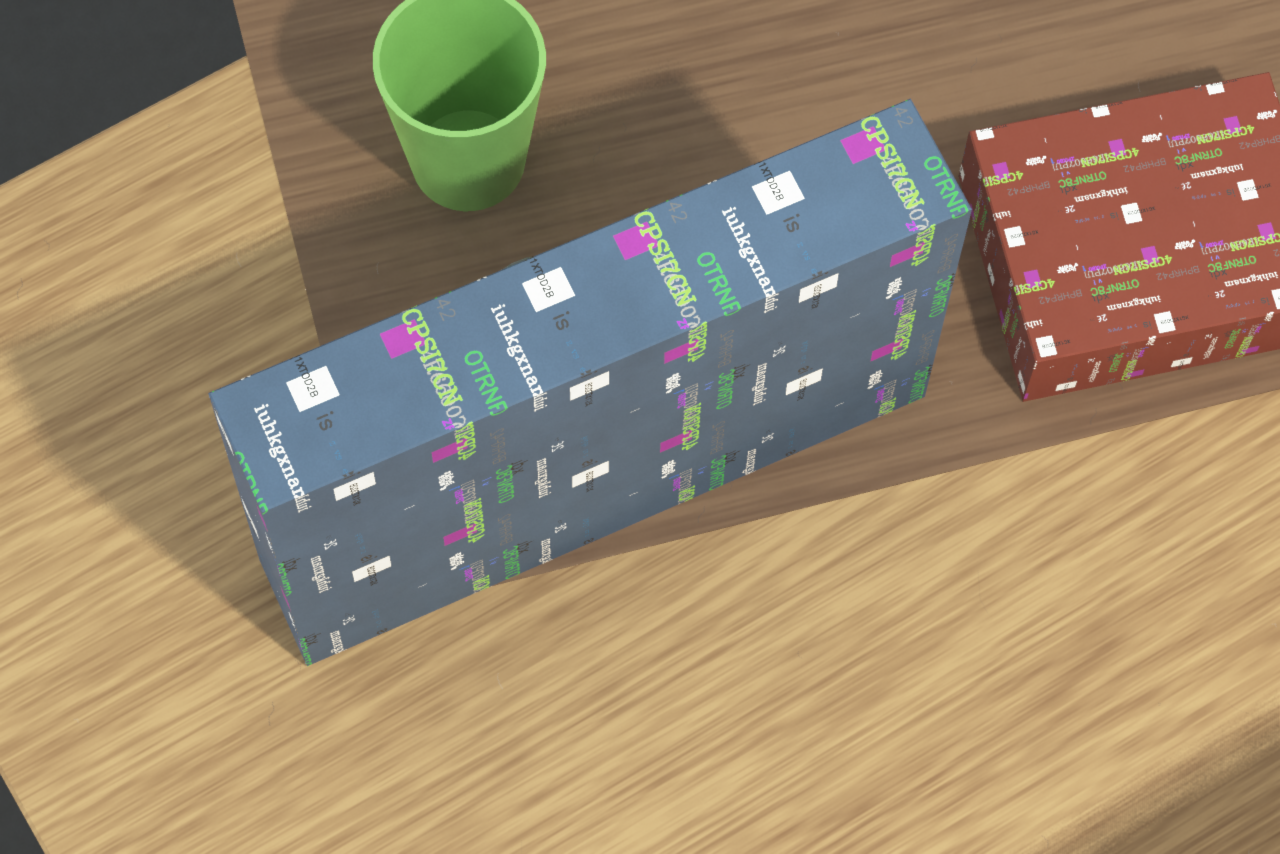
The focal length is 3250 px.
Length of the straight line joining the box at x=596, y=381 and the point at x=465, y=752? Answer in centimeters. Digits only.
22
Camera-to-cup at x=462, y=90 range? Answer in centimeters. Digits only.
152
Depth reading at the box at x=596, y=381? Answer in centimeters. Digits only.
129
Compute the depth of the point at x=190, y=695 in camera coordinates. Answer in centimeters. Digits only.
144
